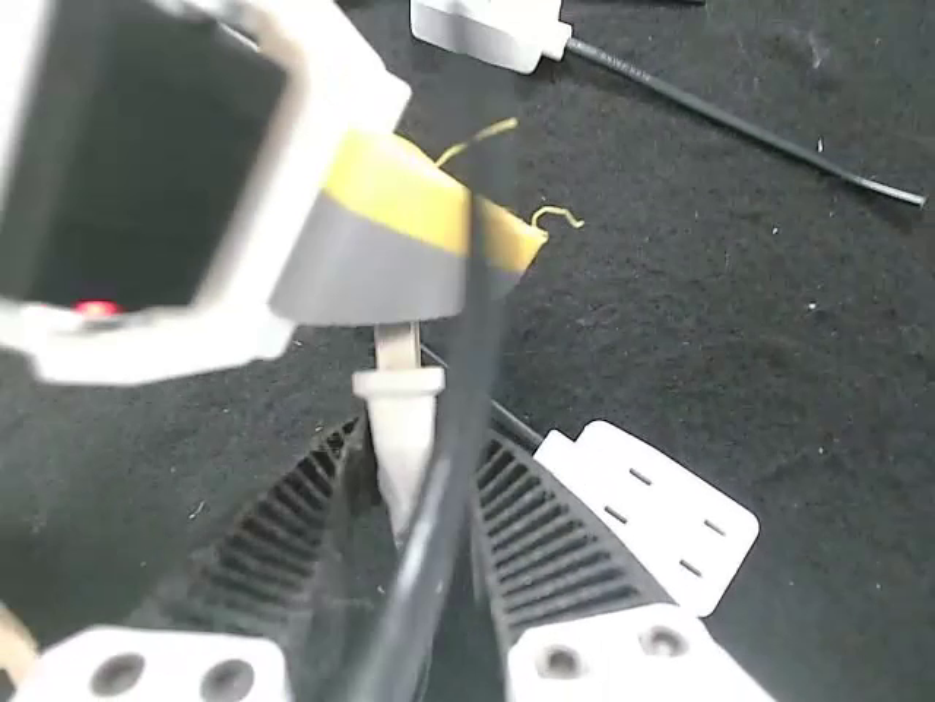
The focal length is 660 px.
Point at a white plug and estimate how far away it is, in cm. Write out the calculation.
Location: (504, 32)
Endpoints: (414, 36), (570, 36)
Apparent size = 570 − 414 = 156 px
Actual size ≈ 5.8 cm
Depth = focal length × actual size ÷ apparent size = 660 × 5.8 ÷ 156 = 24.5 cm
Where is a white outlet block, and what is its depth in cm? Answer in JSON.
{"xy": [693, 537], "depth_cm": 16.5}
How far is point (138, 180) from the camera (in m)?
0.07
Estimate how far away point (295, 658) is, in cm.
7.4
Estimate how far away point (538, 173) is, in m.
0.23
